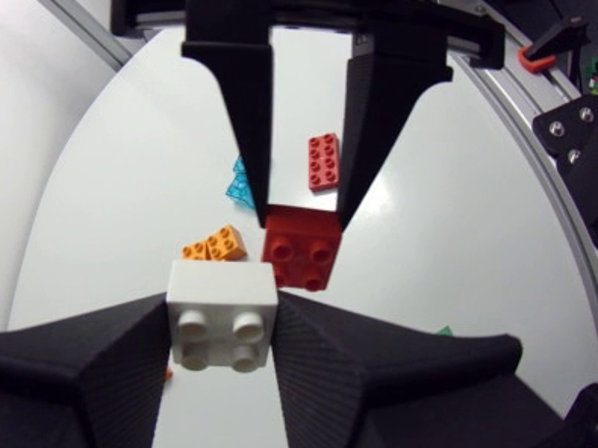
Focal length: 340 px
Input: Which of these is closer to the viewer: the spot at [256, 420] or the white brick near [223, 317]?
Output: The white brick near [223, 317].
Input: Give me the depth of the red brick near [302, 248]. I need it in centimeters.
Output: About 13.8 cm.
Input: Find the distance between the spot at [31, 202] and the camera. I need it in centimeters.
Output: About 66.1 cm.
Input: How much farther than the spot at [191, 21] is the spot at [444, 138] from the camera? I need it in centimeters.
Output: About 21.1 cm.
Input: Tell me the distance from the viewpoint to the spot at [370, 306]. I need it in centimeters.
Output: About 27.1 cm.
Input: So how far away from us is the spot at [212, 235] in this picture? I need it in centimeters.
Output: About 34.2 cm.
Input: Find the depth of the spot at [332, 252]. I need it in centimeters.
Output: About 14.0 cm.
